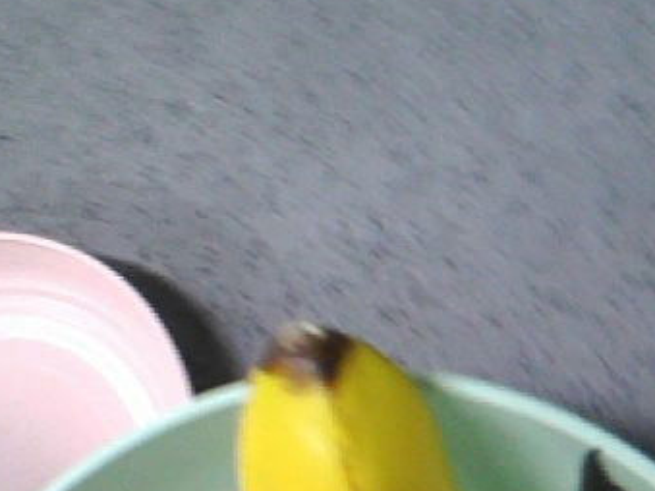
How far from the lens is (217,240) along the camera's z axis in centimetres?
32.9

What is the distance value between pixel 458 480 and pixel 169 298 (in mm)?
147

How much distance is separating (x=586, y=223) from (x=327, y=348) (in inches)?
5.92

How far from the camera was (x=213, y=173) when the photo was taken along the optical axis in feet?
1.120

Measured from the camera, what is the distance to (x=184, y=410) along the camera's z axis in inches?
7.95

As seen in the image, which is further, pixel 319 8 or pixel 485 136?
pixel 319 8

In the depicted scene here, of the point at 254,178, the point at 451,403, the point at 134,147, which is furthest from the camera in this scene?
the point at 134,147

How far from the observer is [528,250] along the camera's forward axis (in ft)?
0.952

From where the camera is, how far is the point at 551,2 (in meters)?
0.327

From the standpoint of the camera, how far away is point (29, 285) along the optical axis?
322 millimetres

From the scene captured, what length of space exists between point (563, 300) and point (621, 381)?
0.030 metres

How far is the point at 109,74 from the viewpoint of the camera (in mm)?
377

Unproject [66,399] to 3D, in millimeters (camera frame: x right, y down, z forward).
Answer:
(-84, 50, 314)

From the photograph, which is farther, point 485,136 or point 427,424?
point 485,136

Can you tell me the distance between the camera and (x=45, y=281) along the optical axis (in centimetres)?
31.8

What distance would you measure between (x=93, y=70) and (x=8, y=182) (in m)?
0.054

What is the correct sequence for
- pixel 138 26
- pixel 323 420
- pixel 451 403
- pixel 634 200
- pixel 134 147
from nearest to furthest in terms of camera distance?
pixel 323 420 → pixel 451 403 → pixel 634 200 → pixel 134 147 → pixel 138 26

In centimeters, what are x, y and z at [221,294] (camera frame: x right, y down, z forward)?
(-3.5, 1.6, 31.9)

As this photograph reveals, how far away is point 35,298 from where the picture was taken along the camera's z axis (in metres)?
0.322

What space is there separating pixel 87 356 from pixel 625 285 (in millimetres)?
170

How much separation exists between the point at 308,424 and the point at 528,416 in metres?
0.045

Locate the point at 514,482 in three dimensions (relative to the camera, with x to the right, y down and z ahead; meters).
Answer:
(0.040, 0.051, 0.199)

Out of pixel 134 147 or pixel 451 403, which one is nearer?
pixel 451 403
